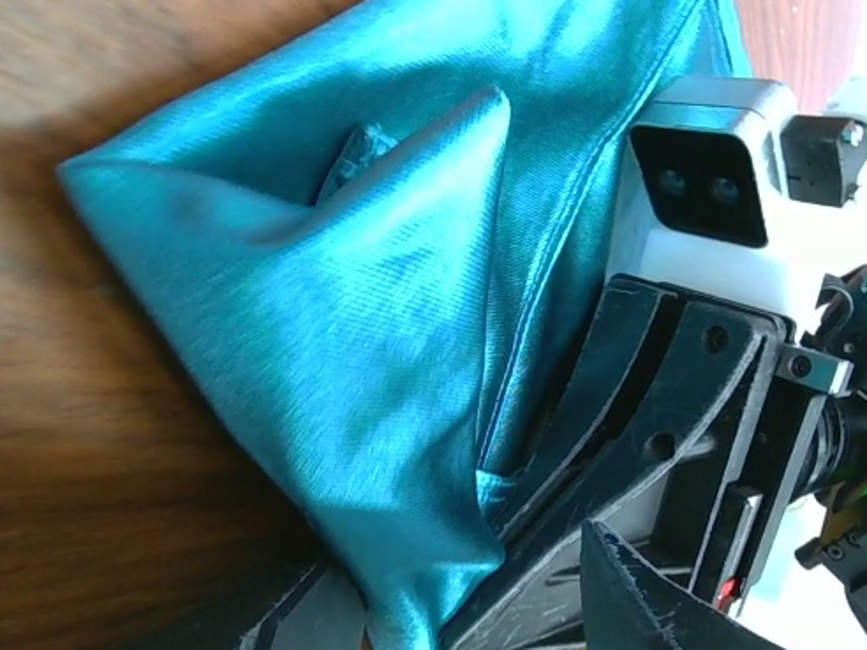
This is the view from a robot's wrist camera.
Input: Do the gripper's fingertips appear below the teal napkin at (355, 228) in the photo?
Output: Yes.
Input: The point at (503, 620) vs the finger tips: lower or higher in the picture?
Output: In the picture, the point at (503, 620) appears lower than the finger tips.
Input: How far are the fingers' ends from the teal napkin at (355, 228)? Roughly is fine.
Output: Close to 8 cm.
